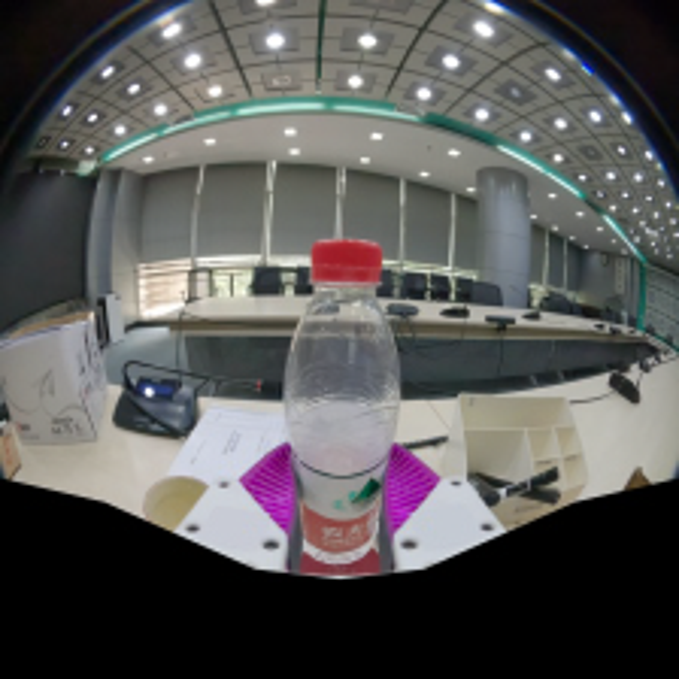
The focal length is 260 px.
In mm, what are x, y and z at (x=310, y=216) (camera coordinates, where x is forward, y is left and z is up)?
(4607, 574, 2286)

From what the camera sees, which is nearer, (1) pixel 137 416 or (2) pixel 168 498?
(2) pixel 168 498

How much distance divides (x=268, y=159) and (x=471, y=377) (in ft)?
15.413

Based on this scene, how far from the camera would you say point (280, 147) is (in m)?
3.355

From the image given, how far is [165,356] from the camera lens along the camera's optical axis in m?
2.647

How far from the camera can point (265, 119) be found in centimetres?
237.3

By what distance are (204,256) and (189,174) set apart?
1738 millimetres

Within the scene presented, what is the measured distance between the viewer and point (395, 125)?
2527 mm

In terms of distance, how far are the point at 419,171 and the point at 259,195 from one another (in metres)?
3.069

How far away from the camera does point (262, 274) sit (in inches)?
169.96

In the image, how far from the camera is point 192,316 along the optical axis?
149.8 centimetres

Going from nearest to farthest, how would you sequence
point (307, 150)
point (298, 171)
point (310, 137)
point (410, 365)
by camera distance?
point (410, 365) < point (310, 137) < point (307, 150) < point (298, 171)

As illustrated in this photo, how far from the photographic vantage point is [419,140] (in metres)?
2.871

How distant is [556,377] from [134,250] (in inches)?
263.42

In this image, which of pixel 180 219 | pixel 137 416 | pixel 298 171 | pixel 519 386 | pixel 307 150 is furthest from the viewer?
pixel 298 171

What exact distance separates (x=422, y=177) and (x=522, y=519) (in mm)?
5696

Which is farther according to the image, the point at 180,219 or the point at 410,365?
the point at 180,219

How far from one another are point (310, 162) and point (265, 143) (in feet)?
3.856

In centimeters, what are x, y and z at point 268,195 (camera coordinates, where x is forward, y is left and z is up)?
(424.5, 134.3, 262.7)

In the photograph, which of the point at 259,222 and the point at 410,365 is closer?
the point at 410,365

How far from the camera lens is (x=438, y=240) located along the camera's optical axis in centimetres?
536.1

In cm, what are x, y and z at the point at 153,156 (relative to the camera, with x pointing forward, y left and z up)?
(255.2, 303.5, 293.6)

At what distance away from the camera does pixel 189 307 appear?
174.6cm
